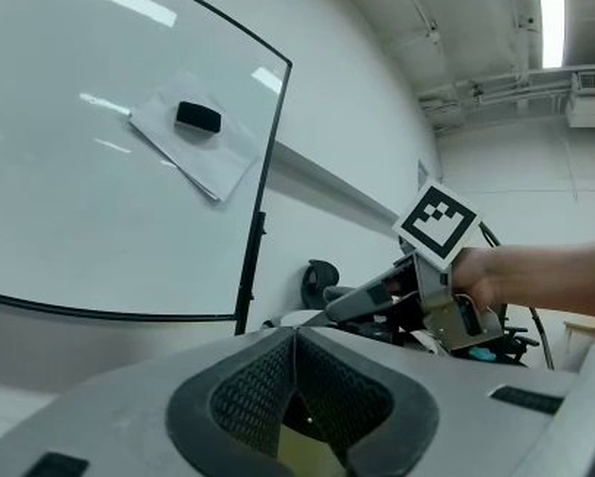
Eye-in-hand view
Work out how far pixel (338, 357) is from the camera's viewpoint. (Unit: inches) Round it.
3 in.
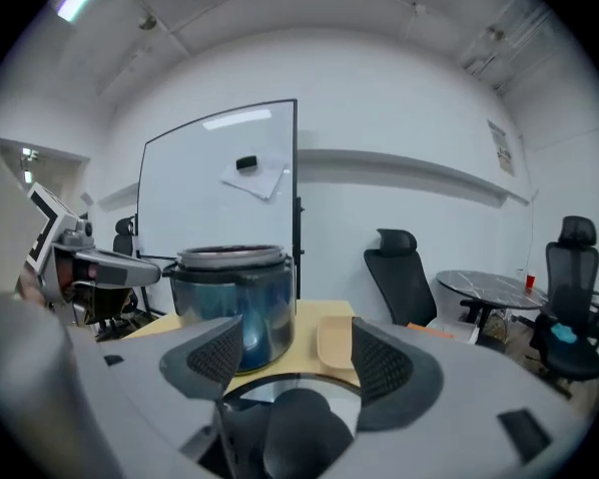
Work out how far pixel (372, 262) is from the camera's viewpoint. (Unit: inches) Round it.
30 in.
